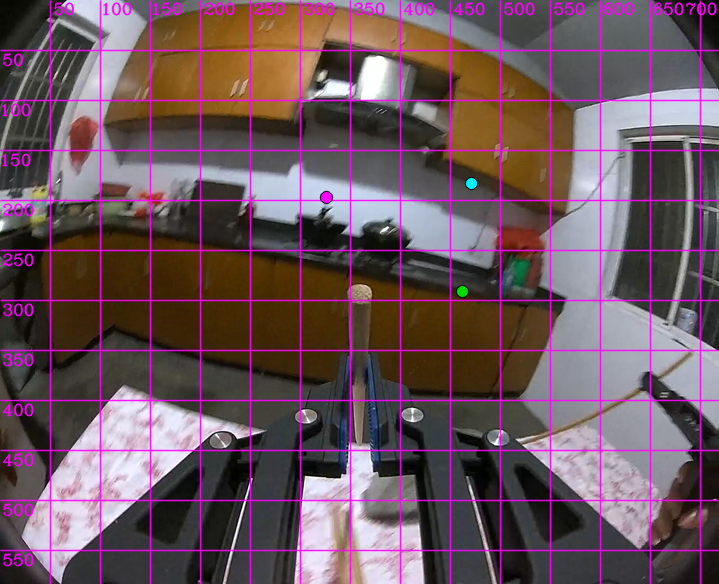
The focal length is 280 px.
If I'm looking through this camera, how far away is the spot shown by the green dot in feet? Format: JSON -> {"estimate_ft": 4.9}
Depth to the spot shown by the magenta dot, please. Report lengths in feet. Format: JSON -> {"estimate_ft": 6.0}
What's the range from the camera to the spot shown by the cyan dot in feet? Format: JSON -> {"estimate_ft": 6.2}
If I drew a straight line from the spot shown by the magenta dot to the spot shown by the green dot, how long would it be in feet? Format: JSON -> {"estimate_ft": 3.5}
